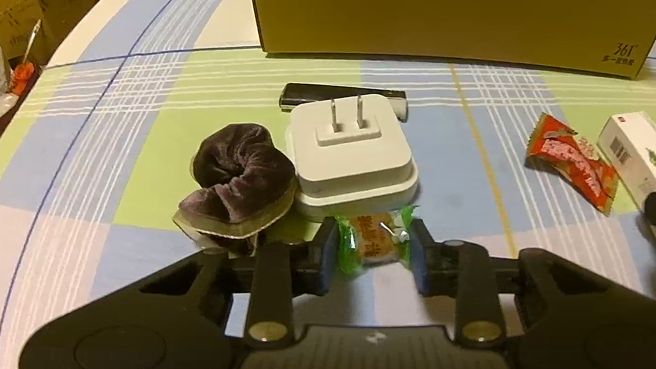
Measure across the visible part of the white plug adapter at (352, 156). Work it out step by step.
True span ≈ 5.6 cm
Endpoints: (294, 166), (409, 148)
Span in the image = √((409 − 294)² + (166 − 148)²) = 116 px
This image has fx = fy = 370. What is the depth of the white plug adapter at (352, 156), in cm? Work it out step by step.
Depth = focal length × true span / span in the image = 370 × 5.6 / 116 = 17.9 cm
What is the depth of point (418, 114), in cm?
23.9
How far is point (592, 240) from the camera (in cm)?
17.4
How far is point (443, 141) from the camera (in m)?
0.22
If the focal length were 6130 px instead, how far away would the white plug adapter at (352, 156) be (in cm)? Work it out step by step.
Depth = focal length × true span / span in the image = 6130 × 5.6 / 116 = 295.9 cm
